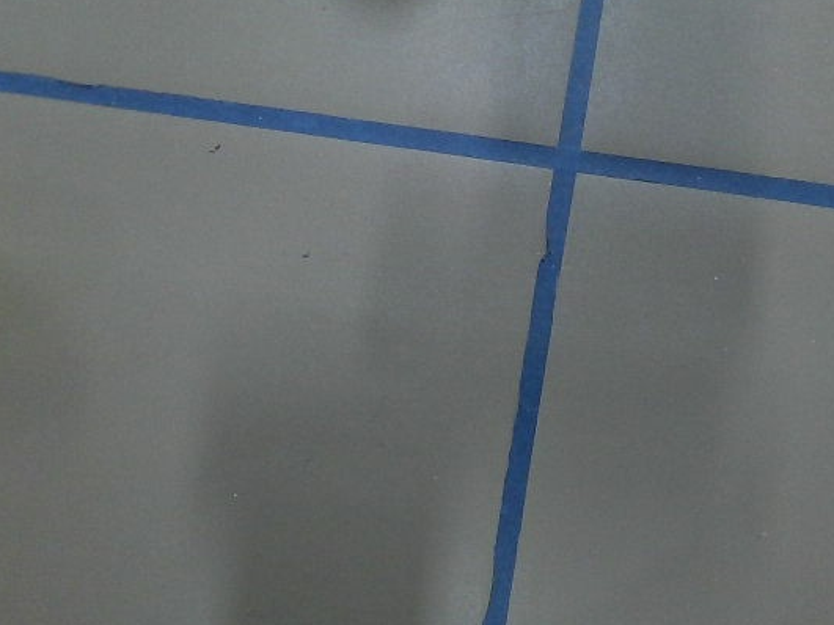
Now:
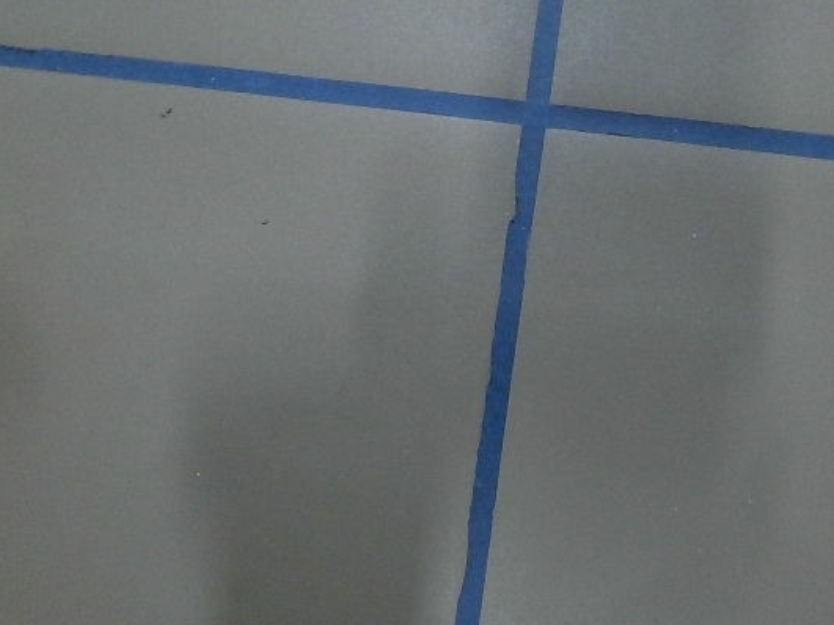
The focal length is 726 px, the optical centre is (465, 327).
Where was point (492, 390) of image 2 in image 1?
[519, 420]
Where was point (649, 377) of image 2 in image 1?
[670, 412]
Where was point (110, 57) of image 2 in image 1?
[163, 94]
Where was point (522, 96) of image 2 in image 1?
[554, 142]
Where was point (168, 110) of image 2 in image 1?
[217, 146]
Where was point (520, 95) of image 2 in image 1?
[553, 141]
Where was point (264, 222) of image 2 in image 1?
[306, 254]
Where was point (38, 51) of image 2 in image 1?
[94, 86]
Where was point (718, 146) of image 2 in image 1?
[739, 194]
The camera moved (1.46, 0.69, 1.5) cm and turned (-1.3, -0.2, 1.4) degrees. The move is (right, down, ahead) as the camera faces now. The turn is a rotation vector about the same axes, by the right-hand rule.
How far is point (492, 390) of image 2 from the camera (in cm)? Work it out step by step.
In image 1: (519, 420)
Lens distortion: small
Without the rotation = (519, 420) rotated by (1.3, 0.2, -1.4) degrees = (523, 402)
Parallax in x = 523 - 492 = 31 px
Pixels from centre = 523 - 465 = 58 px
Depth = (focal length * move right - pixels from centre * move ahead) / parallax = (726 * 1.46 - 58 * 1.5) / 31 = (1059.96 - 87) / 31 = 972.96 / 31 = 31.4 cm
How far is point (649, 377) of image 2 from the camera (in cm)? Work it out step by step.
In image 1: (670, 412)
Lens distortion: small
Without the rotation = (670, 412) rotated by (1.3, 0.2, -1.4) degrees = (674, 390)
Parallax in x = 674 - 649 = 25 px
Pixels from centre = 674 - 465 = 209 px
Depth = (focal length * move right - pixels from centre * move ahead) / parallax = (726 * 1.46 - 209 * 1.5) / 25 = (1059.96 - 313.5) / 25 = 746.46 / 25 = 29.9 cm
